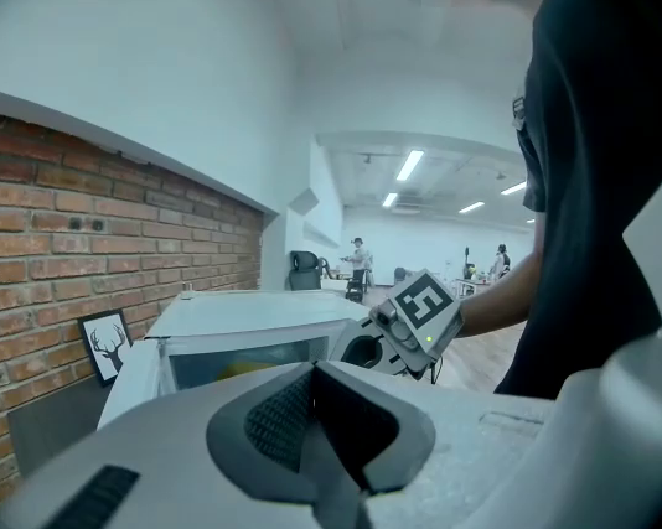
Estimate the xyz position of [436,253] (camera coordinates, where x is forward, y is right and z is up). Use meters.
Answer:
(4.732, 2.857, 0.298)

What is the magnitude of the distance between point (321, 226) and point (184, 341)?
2841mm

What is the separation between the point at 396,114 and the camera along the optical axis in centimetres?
123.0

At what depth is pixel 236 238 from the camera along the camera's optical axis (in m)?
1.026

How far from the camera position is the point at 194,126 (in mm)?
467

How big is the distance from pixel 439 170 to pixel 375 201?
174.7 cm

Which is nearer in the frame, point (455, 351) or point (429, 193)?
point (455, 351)

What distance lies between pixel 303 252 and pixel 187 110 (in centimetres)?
116.0

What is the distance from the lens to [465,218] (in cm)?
459.3

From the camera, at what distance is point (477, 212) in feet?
14.851

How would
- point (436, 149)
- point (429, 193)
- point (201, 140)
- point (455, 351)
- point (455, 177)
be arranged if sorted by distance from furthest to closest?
1. point (429, 193)
2. point (455, 177)
3. point (455, 351)
4. point (436, 149)
5. point (201, 140)

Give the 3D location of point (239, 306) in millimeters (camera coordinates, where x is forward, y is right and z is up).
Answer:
(372, -196, -92)

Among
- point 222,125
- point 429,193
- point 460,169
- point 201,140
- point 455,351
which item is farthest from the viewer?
point 429,193

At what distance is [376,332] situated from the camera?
9.58 inches

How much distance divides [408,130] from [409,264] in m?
4.007

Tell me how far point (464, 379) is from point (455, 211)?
4.520 m

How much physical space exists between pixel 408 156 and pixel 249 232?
284.6 centimetres

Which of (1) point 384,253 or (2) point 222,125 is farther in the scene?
(1) point 384,253

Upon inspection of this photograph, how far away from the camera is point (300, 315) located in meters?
0.363

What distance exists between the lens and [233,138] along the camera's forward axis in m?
0.694

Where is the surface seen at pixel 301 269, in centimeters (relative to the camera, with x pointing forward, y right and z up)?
(142.1, -22.3, -3.8)

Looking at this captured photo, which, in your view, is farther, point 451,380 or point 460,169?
point 460,169

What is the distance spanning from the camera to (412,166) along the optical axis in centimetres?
304.1
